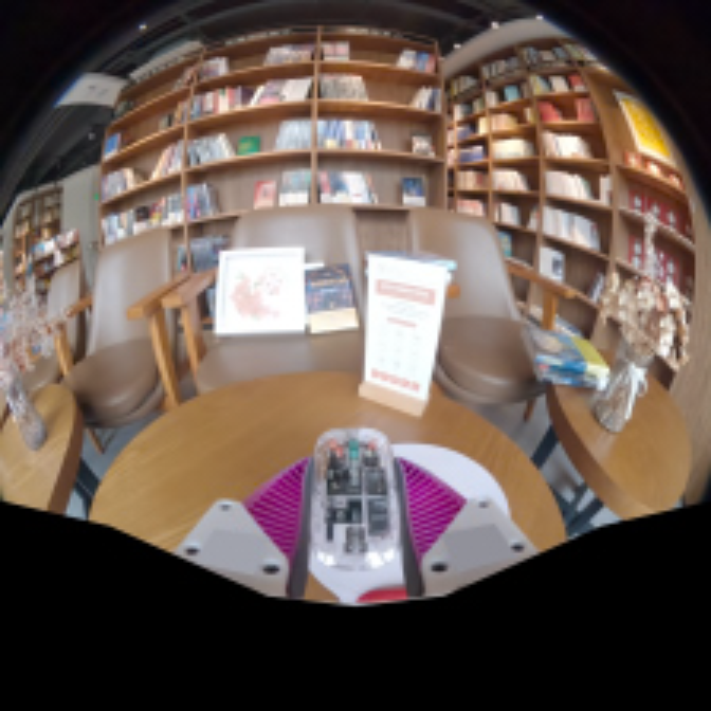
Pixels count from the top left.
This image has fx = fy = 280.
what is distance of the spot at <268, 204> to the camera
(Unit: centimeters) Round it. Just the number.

170

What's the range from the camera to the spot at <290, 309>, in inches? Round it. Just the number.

34

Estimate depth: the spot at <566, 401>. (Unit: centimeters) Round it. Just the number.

42

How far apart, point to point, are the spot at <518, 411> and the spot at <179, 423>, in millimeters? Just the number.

1463

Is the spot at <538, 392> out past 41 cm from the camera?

yes

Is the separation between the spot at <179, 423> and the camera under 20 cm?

no

